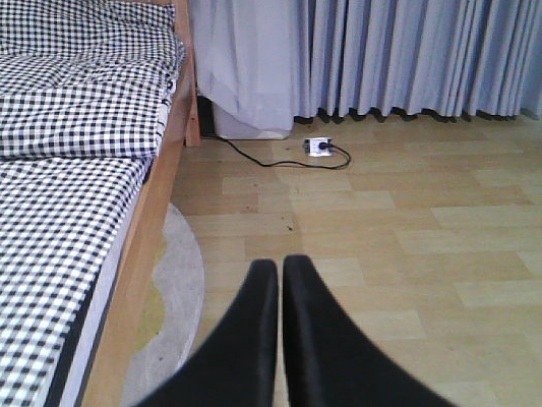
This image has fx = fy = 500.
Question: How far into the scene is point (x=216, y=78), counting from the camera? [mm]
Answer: Estimated at 2036 mm.

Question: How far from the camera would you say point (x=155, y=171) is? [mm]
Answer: About 1235 mm from the camera.

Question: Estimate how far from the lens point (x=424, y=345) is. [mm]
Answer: The camera is 1296 mm from point (x=424, y=345).

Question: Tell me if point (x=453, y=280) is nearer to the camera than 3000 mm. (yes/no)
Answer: yes

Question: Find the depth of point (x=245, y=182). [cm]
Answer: It's 193.8 cm away.

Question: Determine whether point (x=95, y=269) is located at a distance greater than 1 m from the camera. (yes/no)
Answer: no

